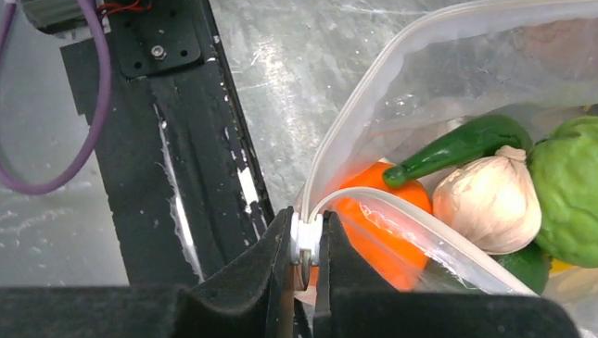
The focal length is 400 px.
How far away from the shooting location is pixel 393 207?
140mm

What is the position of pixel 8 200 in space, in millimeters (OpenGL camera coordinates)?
(-234, -25, -339)

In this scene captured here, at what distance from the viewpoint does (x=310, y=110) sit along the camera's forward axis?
363 mm

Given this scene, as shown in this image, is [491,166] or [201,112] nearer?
[491,166]

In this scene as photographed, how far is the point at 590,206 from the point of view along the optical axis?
0.166 m

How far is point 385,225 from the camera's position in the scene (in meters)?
0.150

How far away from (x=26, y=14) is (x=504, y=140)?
0.396 meters

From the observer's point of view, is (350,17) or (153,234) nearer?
(153,234)

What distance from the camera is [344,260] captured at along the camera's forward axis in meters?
0.094

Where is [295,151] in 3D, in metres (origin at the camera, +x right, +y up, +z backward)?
(-0.003, 0.015, -0.355)

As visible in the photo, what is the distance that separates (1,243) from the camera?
33.2 cm

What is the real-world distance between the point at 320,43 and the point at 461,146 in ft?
0.742

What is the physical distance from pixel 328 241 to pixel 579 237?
0.438 ft

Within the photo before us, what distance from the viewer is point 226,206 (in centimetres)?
34.3

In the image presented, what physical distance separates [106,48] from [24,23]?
5.69 inches

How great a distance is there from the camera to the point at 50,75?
359 millimetres

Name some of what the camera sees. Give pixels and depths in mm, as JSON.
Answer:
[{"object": "zipper", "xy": [444, 17], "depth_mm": 147}]

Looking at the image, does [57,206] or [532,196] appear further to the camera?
[57,206]
